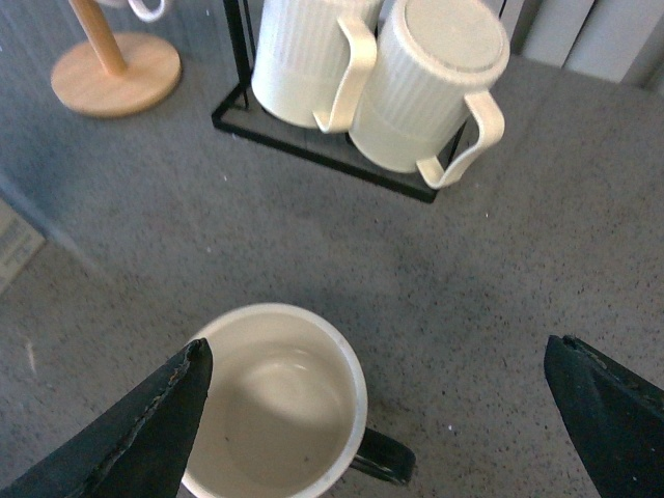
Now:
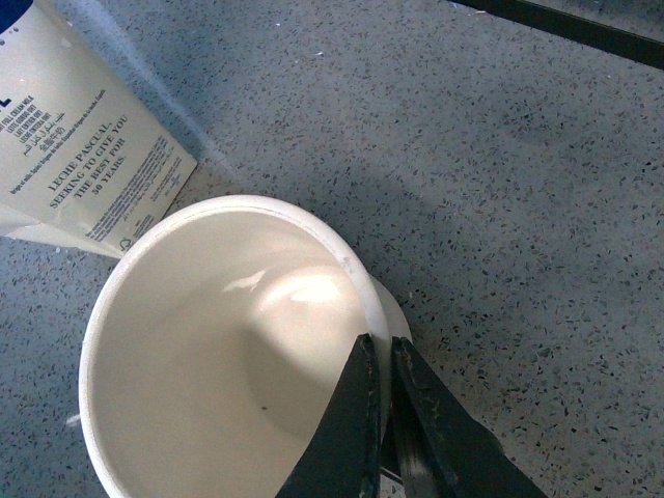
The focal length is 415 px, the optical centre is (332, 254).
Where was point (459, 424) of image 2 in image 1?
on the gripper
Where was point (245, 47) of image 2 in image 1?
[87, 159]
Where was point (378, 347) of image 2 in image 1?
on the gripper
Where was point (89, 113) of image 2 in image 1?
out of view
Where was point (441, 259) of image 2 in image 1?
[219, 286]
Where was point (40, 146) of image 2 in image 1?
out of view
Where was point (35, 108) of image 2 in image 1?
out of view
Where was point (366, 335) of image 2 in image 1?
on the gripper
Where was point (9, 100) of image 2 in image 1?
out of view
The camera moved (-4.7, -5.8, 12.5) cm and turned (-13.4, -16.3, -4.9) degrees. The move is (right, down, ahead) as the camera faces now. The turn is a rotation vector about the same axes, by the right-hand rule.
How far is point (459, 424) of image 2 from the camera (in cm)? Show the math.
Match in image 1: it moves with the camera, so can't triangulate
Depth by eye ~ 7.0 cm
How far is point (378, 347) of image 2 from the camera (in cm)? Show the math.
Match in image 1: it moves with the camera, so can't triangulate
Depth by eye ~ 9.6 cm
